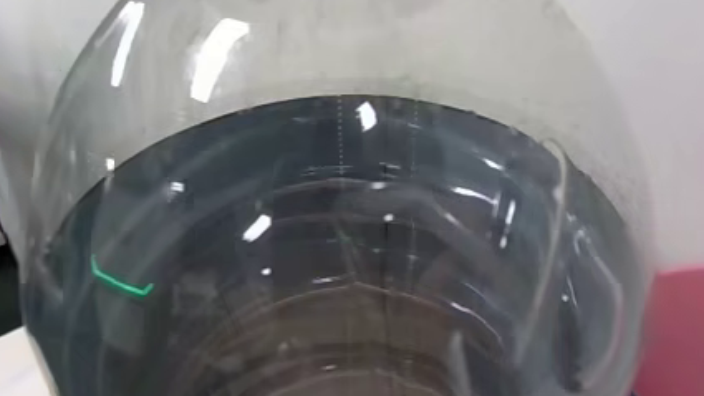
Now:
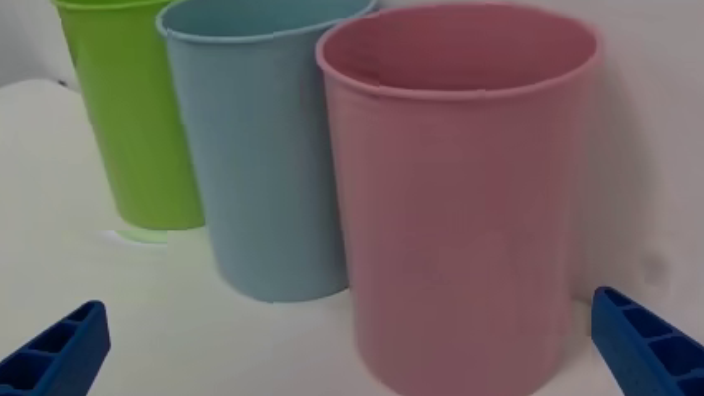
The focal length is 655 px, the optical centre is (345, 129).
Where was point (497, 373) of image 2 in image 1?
out of view
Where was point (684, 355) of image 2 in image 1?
on the gripper
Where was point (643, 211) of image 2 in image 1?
out of view
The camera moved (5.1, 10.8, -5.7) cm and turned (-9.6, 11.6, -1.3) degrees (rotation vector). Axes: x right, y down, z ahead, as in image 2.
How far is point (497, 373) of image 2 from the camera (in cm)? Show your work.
Same point in image 1: out of view, so can't triangulate
Depth ~ 39.5 cm
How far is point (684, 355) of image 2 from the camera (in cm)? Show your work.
Same point in image 1: it moves with the camera, so can't triangulate
Depth ~ 11.5 cm
